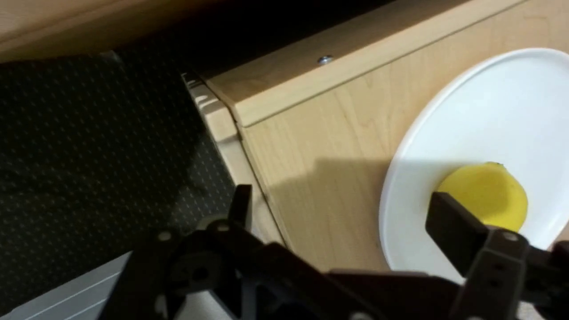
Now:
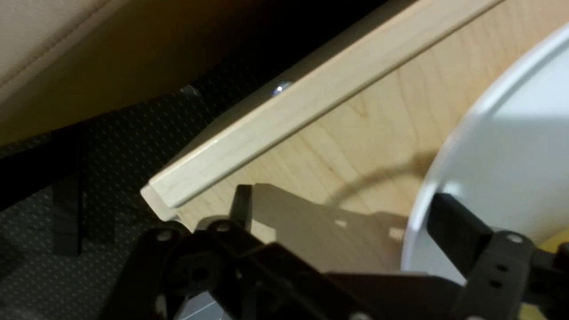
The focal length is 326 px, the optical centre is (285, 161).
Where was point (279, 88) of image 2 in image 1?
[324, 60]
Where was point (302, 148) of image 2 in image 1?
[333, 100]
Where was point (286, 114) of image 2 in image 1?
[331, 76]
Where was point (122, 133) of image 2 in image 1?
[14, 85]
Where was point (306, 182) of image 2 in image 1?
[330, 122]
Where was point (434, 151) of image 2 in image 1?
[399, 114]
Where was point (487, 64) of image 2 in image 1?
[431, 71]
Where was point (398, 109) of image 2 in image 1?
[387, 86]
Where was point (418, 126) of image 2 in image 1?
[395, 98]
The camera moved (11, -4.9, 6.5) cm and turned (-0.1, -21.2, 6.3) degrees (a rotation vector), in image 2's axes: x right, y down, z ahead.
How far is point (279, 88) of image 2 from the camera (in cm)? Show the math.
Same point in image 1: (324, 60)
Lens distortion: small
With the camera's turn undone = (324, 60) rotated by (0.1, 21.2, -6.3) degrees = (445, 36)
Disparity in x = 445 − 279 = 166 px
Pixels from centre = 445 − 285 = 160 px
Depth = (focal length × move right − pixels from centre × move ahead) / disparity = (326 × 11 − 160 × 6.5) / 166 = (3586 − 1040) / 166 = 2546 / 166 = 15.3 cm
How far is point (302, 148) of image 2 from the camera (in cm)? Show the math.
Same point in image 1: (333, 100)
Lens distortion: small
With the camera's turn undone = (333, 100) rotated by (0.1, 21.2, -6.3) degrees = (461, 78)
Disparity in x = 461 − 302 = 159 px
Pixels from centre = 461 − 285 = 176 px
Depth = (focal length × move right − pixels from centre × move ahead) / disparity = (326 × 11 − 176 × 6.5) / 159 = (3586 − 1144) / 159 = 2442 / 159 = 15.4 cm
